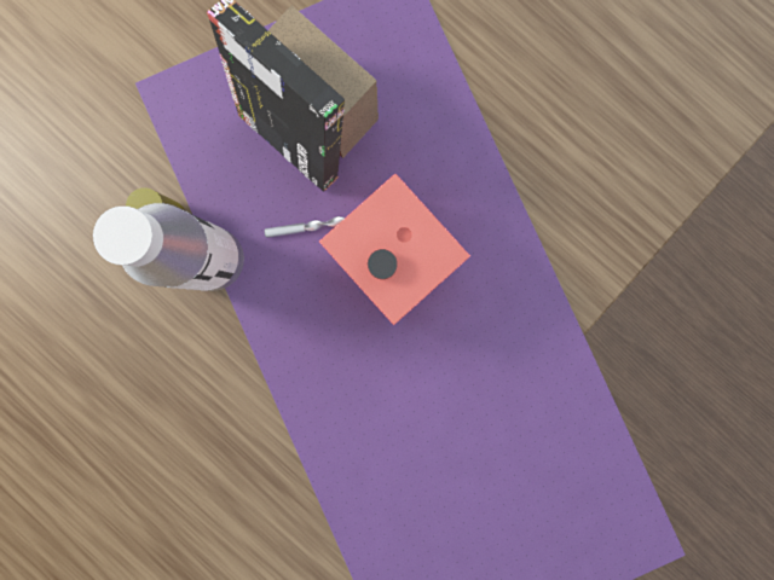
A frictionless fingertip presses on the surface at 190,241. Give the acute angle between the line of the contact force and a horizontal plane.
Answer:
25 degrees
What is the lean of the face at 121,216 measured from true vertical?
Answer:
90 degrees
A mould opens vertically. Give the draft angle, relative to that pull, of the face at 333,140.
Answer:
0 degrees
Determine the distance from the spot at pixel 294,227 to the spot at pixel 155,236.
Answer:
12.9 cm
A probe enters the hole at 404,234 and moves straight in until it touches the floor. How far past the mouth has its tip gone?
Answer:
0.3 cm
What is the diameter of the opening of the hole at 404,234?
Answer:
1.0 cm
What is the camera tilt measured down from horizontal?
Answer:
88 degrees
